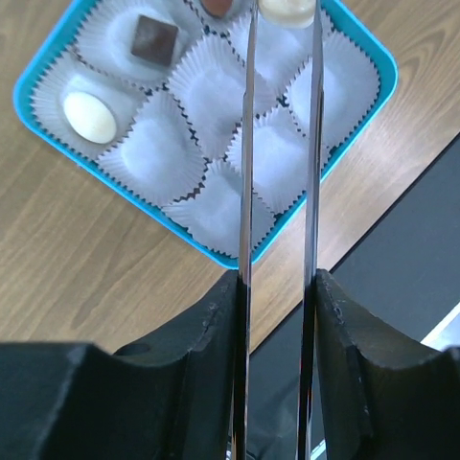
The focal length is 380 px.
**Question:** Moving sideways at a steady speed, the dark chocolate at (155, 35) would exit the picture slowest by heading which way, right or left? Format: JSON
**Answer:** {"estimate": "right"}

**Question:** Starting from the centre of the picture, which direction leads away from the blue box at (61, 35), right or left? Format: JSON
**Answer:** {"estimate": "right"}

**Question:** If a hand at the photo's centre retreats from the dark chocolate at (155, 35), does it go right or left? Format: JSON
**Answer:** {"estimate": "right"}

